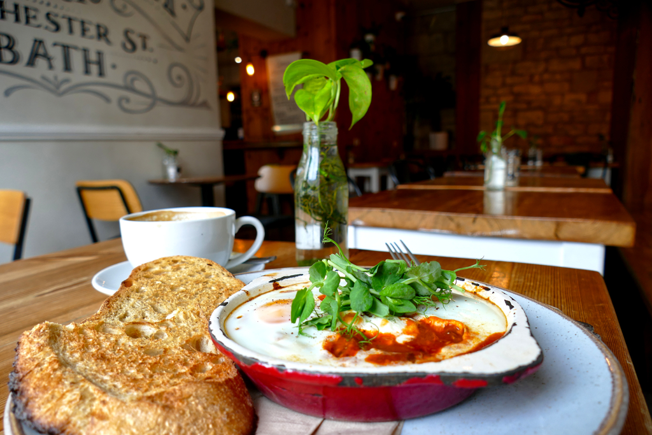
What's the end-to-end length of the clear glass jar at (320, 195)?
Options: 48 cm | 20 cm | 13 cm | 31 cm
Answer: 13 cm
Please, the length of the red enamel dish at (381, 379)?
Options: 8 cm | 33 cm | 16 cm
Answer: 16 cm
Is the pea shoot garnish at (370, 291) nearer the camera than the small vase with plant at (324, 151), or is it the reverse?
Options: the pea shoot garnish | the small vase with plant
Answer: the pea shoot garnish
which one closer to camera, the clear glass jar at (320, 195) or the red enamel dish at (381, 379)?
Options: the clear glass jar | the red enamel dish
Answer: the red enamel dish
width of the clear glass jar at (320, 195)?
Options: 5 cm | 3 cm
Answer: 5 cm
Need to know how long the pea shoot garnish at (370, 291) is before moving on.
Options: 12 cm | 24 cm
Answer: 12 cm
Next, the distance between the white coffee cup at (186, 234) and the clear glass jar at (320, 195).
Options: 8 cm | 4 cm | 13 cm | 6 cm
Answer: 13 cm
